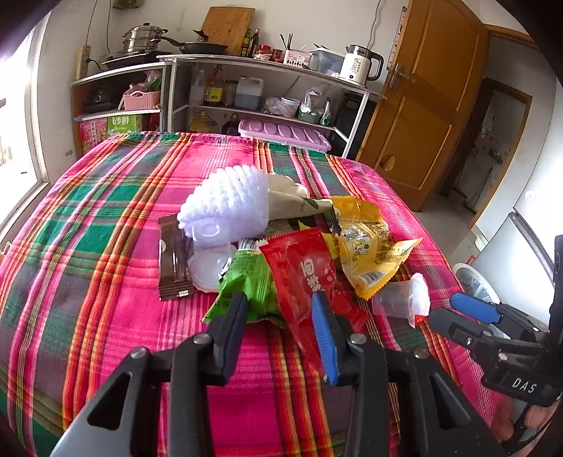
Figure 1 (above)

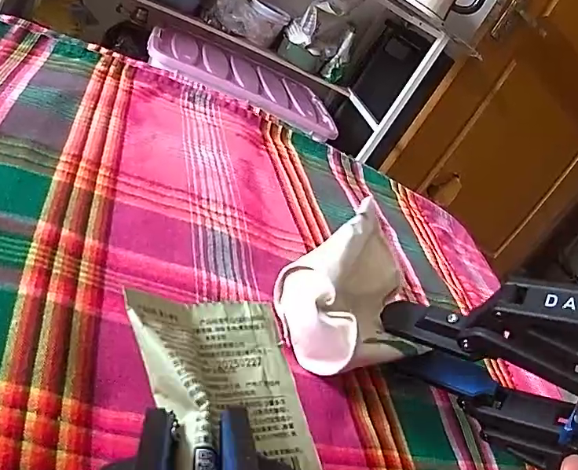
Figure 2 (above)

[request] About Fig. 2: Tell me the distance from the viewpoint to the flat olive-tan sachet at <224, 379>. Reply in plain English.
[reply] Approximately 13.4 cm.
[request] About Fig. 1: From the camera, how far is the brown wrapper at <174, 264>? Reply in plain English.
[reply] Somewhere near 14.7 cm.
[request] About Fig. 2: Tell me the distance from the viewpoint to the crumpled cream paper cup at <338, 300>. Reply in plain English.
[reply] Somewhere near 19.0 cm.
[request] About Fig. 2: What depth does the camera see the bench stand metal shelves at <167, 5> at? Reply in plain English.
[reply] Somewhere near 121.4 cm.
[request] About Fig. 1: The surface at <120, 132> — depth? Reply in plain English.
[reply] 91.2 cm, roughly.
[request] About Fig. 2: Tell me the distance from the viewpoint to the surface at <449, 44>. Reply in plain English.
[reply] Estimated at 120.6 cm.
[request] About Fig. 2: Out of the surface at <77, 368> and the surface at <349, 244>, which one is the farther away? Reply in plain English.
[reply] That's the surface at <349, 244>.
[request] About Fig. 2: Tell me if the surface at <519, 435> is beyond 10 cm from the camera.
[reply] Yes.
